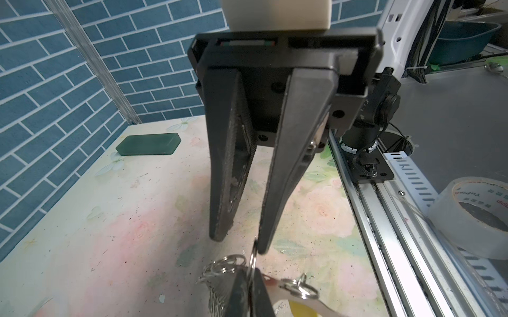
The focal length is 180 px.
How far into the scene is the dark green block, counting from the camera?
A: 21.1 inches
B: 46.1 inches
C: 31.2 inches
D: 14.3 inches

A

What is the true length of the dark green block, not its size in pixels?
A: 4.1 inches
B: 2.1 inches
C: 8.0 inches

C

